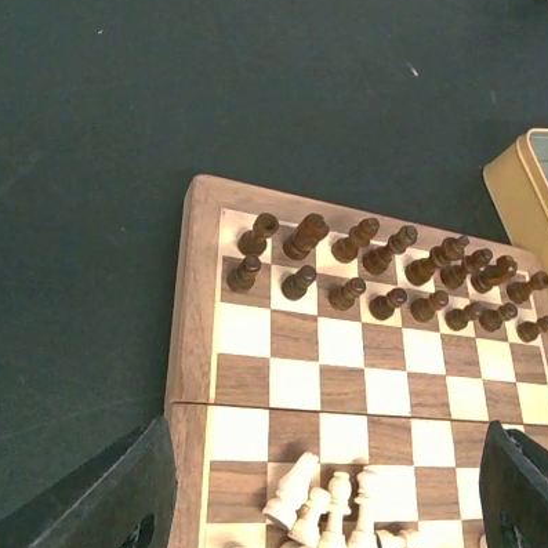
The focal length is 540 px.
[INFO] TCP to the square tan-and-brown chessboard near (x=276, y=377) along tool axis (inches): 7.0
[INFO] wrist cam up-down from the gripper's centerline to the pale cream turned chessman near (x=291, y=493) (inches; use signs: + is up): -5.7
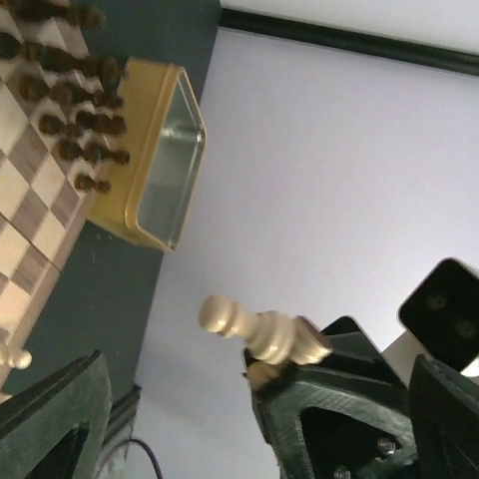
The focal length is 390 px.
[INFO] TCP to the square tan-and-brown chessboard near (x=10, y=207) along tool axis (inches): 6.3
